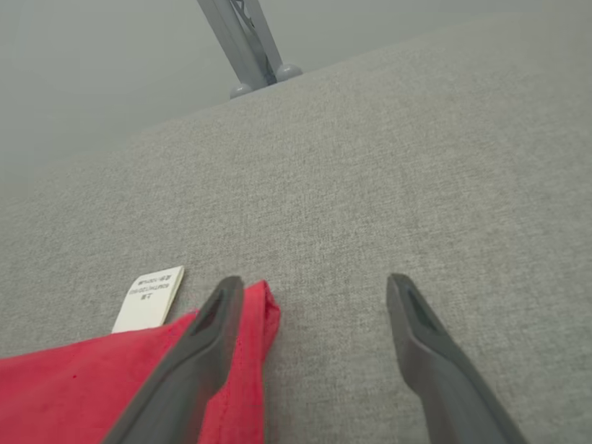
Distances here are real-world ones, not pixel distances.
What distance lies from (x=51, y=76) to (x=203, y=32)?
0.23 meters

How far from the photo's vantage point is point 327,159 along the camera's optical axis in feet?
0.58

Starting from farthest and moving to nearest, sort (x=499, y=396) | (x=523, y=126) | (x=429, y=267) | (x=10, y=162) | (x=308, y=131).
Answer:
(x=10, y=162)
(x=308, y=131)
(x=523, y=126)
(x=429, y=267)
(x=499, y=396)

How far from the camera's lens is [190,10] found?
0.48 m

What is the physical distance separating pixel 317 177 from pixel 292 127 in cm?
5.3

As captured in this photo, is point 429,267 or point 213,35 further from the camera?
point 213,35

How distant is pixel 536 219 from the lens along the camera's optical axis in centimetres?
12.0

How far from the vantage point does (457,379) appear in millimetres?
67

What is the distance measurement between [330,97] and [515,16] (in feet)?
0.39

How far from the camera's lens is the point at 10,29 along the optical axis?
0.48 metres

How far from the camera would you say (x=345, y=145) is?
7.11 inches

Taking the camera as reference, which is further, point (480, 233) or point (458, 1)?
point (458, 1)

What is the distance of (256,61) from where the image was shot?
53.2 cm

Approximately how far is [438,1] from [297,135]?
0.40 metres

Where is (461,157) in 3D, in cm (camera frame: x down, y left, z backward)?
(-2.7, -7.0, -15.0)

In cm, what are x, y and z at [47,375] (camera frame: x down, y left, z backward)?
(6.2, 10.1, -14.1)

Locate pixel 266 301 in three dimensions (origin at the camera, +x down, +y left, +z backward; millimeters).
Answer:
(29, 11, -127)

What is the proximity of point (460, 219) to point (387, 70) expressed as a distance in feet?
0.41

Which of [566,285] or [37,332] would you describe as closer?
[566,285]

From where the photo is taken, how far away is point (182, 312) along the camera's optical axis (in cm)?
14.4

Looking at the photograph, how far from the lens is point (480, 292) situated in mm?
111

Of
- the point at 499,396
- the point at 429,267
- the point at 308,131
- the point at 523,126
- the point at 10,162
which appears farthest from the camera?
the point at 10,162

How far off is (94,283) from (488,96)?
0.21 metres
